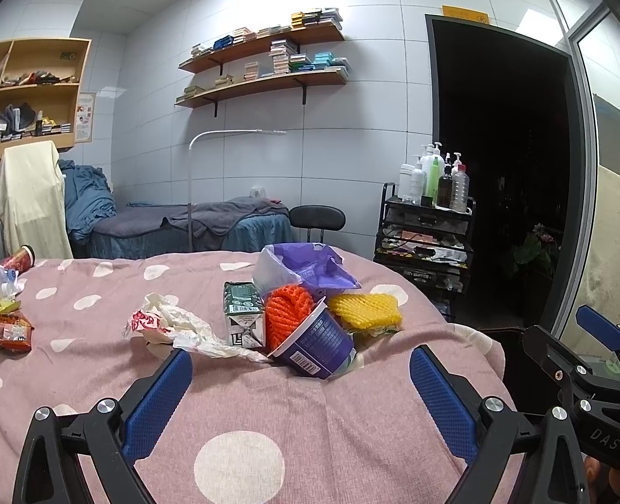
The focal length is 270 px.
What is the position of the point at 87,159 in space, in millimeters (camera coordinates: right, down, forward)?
(-2379, -1070, 2053)

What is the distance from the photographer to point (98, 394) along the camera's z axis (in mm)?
190

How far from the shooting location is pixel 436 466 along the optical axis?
132 millimetres

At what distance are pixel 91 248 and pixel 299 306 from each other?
6.385ft

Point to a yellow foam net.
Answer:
[365,312]

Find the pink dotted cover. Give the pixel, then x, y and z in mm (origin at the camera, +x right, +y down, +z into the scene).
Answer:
[257, 399], at (-48, 134, 217)

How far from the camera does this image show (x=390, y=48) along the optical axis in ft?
3.808

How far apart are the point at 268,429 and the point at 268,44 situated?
186.8 cm

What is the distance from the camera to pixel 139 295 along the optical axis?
45.8 centimetres

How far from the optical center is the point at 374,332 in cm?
30.2

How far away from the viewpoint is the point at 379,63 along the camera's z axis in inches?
47.79

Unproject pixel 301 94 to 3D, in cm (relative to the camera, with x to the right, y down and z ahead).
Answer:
(-4.2, -96.3, 144.0)

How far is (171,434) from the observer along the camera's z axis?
0.164m

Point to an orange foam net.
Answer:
[289,313]

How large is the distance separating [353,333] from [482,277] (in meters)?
3.128

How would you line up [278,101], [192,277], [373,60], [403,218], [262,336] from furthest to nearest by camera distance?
1. [278,101]
2. [373,60]
3. [403,218]
4. [192,277]
5. [262,336]

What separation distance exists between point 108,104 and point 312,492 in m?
3.580

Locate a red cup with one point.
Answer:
[21,256]

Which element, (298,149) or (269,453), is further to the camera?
(298,149)

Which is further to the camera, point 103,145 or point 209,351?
point 103,145

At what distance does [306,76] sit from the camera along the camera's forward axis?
4.129 ft

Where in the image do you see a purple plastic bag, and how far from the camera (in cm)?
(308, 269), 35.0 cm

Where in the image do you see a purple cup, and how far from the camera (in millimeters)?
(316,344), 253 millimeters
